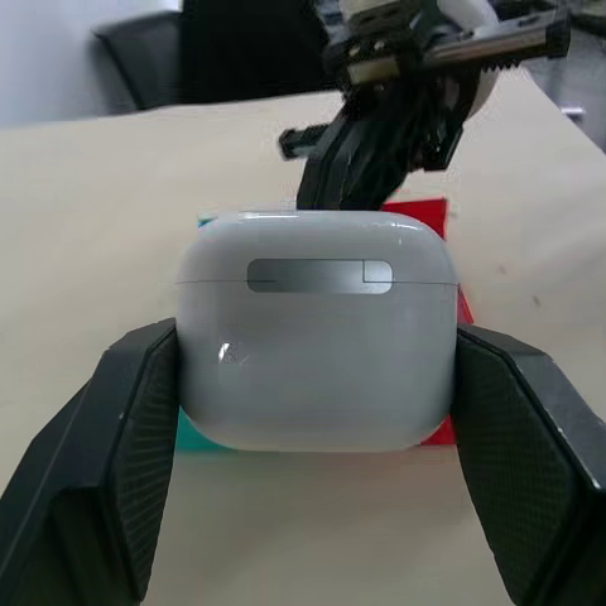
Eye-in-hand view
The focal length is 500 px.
The span of the white case from edge to edge is 0.051 metres.
The distance from the camera to the lid comes out to 0.087 metres.
Taking depth into account, the lid located at (235, 240) and the white case located at (317, 318) are 0.020 metres apart.
